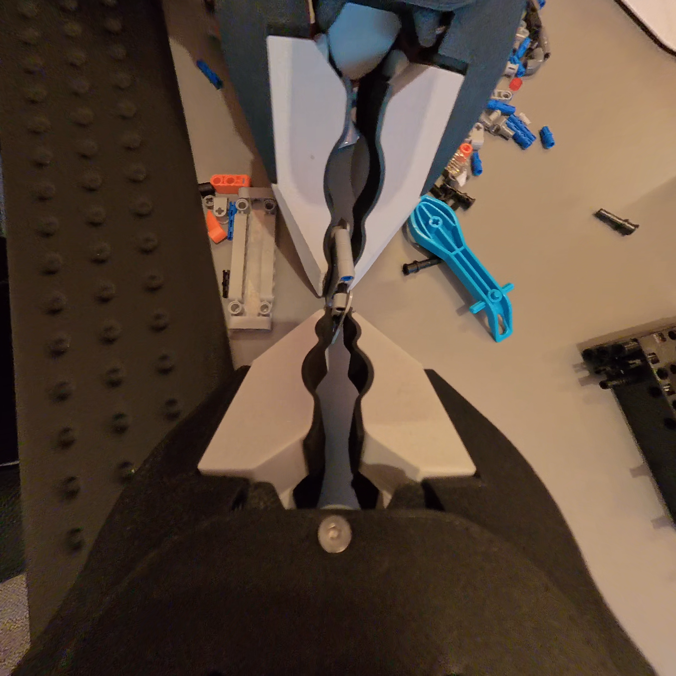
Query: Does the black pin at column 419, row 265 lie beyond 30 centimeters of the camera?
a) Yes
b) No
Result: b
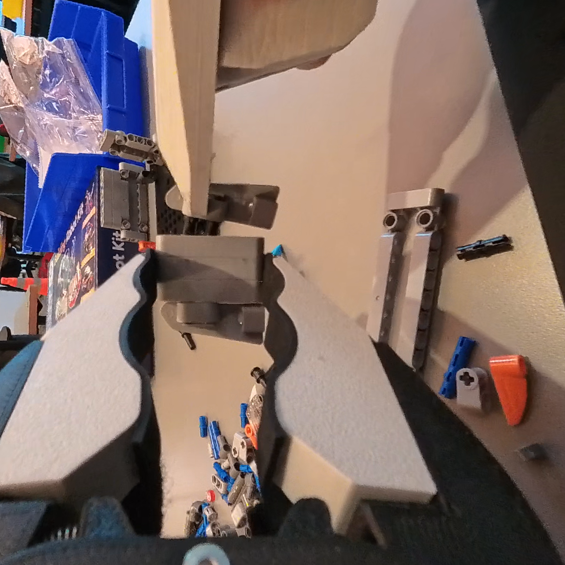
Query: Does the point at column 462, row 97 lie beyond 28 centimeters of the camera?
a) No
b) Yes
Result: a
